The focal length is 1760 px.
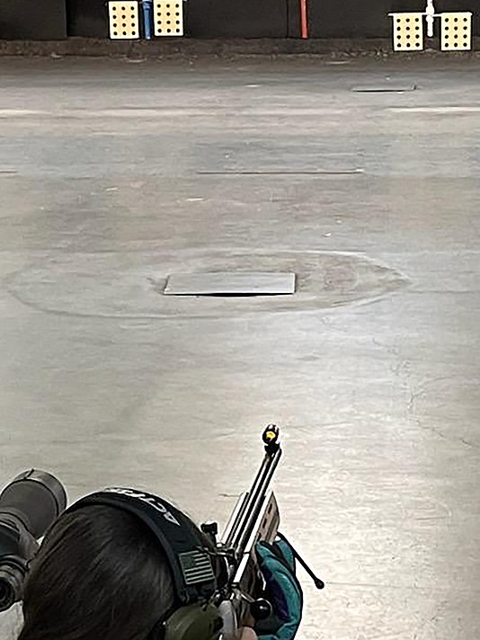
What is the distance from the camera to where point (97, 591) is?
1589 mm

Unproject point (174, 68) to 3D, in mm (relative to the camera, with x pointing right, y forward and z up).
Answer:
(-630, 17396, 2433)

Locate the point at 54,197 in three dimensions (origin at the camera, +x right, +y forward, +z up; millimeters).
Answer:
(-1050, 10099, 691)

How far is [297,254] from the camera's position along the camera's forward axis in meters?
8.52

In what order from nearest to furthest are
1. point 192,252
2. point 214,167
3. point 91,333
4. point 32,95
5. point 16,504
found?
1. point 16,504
2. point 91,333
3. point 192,252
4. point 214,167
5. point 32,95

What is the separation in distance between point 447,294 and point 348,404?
5.67 feet

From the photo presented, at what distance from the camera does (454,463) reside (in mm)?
5355

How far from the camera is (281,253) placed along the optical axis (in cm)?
855

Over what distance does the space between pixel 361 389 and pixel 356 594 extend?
194 centimetres

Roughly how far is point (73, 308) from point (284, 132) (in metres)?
5.18

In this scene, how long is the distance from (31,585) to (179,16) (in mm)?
17115

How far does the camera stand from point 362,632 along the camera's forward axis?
407 cm

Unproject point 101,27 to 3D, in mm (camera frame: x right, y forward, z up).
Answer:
(-1450, 18803, 3052)

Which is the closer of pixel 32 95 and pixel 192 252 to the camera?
pixel 192 252

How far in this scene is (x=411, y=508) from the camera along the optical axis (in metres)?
4.95

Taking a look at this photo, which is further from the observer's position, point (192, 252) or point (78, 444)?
point (192, 252)

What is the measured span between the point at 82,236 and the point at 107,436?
348cm

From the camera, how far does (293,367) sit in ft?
21.4

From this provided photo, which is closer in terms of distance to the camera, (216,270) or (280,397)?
(280,397)

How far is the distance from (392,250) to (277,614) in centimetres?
673

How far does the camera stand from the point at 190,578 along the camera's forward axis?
62.7 inches

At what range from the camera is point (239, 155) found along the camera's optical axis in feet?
37.6

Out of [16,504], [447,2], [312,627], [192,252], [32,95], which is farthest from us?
[447,2]
